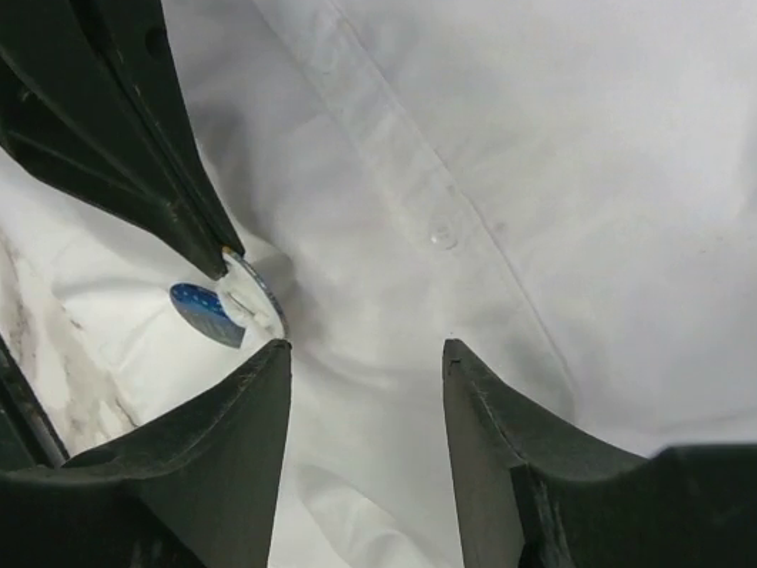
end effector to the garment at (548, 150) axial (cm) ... 7.1
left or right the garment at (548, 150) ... right
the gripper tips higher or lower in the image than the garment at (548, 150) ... lower
